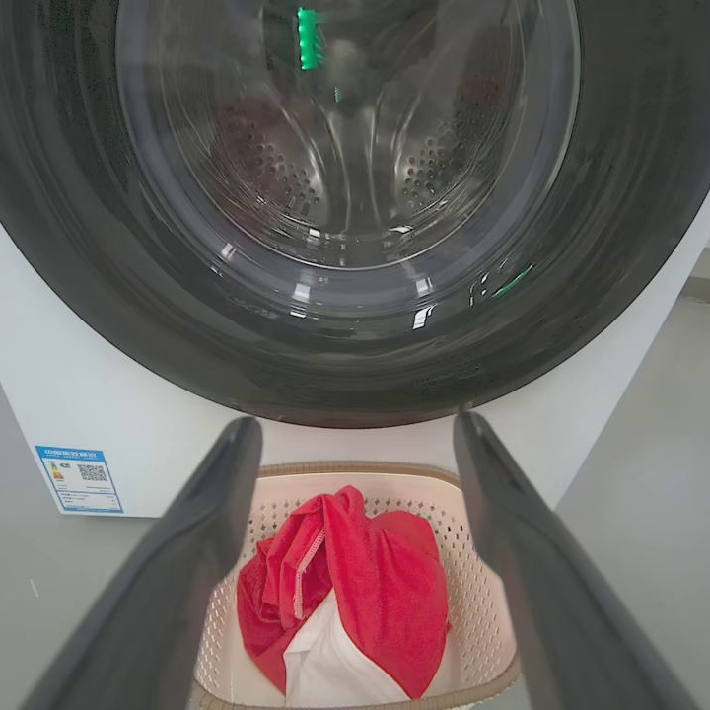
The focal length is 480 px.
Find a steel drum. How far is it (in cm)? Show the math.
Location: (343, 168)
Edges: (175, 135), (515, 135)
Size in the image = 515 − 175 = 340 px
True size ≈ 25.5 cm
Distance from the camera = focal length × true size / size in the image = 480 × 25.5 / 340 = 36.0 cm
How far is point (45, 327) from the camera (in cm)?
40.9
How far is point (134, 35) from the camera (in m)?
0.304
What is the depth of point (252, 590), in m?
0.512
